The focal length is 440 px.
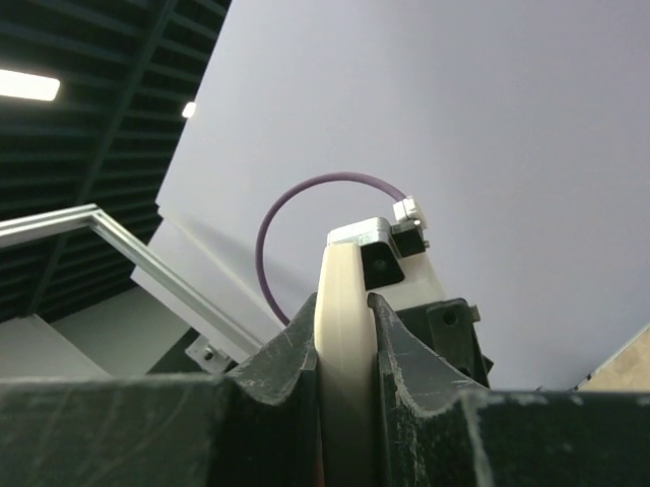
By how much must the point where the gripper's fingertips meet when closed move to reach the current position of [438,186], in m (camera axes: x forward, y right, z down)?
(0.635, 0.197, -0.131)

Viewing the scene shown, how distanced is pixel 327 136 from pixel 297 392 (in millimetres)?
808

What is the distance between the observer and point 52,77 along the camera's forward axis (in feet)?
7.378

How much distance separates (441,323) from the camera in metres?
0.248

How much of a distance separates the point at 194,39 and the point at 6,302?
6.875 ft

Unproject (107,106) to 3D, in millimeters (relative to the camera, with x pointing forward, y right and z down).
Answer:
(2638, -1259, -798)

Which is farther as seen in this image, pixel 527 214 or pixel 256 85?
pixel 256 85

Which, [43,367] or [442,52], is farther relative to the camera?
[43,367]

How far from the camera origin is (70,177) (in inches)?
106.94

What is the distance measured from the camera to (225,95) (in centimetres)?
94.2

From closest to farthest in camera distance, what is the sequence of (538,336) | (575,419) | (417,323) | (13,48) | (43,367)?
(575,419) → (417,323) → (538,336) → (13,48) → (43,367)

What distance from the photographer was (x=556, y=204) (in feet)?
2.295

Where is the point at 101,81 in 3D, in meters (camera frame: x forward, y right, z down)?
(2.476, -1.215, -0.881)

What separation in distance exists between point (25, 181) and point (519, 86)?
262.0 centimetres

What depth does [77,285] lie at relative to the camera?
3.477 m

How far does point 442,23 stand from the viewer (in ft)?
2.330

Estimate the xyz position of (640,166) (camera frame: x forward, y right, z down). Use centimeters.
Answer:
(63.5, 47.9, -11.7)

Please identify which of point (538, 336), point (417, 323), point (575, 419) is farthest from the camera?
point (538, 336)

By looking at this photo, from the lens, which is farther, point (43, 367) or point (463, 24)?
point (43, 367)

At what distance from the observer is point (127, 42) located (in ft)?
8.175

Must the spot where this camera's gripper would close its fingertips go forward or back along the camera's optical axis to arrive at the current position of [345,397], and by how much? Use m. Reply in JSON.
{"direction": "back", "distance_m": 0.051}

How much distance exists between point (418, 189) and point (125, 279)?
373.4 cm

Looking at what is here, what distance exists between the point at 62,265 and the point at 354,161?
305.1 cm

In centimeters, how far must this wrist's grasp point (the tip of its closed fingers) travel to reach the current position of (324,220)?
77.1

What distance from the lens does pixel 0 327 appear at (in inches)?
118.05

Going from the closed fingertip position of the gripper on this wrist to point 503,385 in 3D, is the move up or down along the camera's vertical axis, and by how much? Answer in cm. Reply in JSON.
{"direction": "down", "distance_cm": 24.7}

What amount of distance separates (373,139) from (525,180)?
0.916ft
